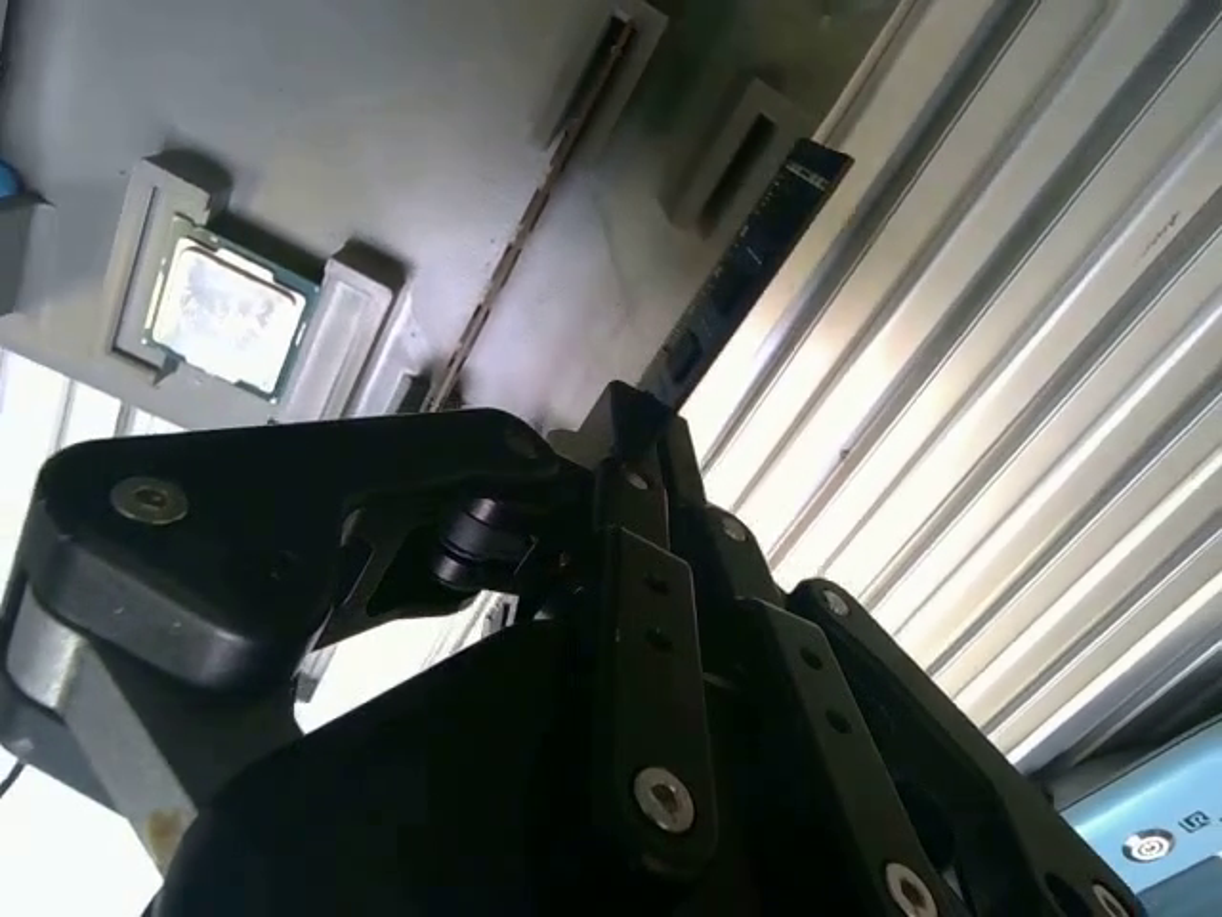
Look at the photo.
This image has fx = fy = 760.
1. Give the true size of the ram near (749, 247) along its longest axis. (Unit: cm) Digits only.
5
